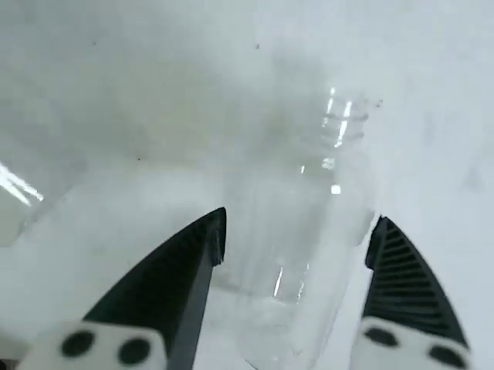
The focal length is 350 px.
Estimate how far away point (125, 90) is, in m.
0.149
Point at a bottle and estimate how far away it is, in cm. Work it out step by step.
Position in the image: (311, 215)
Endpoints: (251, 223), (362, 237)
Size in the image = √((362 - 251)² + (237 - 223)²) = 112 px
True size ≈ 5.5 cm
Depth = focal length · true size / size in the image = 350 · 5.5 / 112 = 17.2 cm
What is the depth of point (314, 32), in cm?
14.1
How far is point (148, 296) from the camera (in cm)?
9.1
